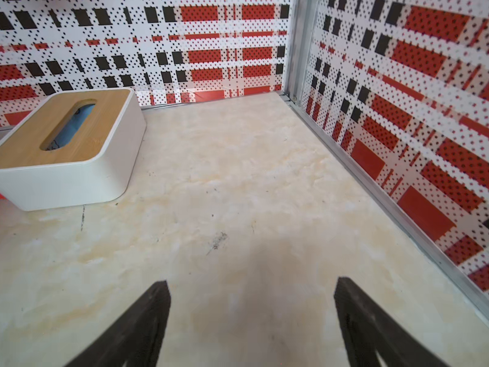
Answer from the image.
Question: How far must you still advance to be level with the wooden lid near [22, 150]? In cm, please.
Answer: ~15.6 centimetres

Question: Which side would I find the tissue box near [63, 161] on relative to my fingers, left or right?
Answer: Left

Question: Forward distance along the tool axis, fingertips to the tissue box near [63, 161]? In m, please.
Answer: ~0.141 metres

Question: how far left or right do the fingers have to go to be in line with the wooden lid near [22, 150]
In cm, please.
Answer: Left: 25.8 centimetres

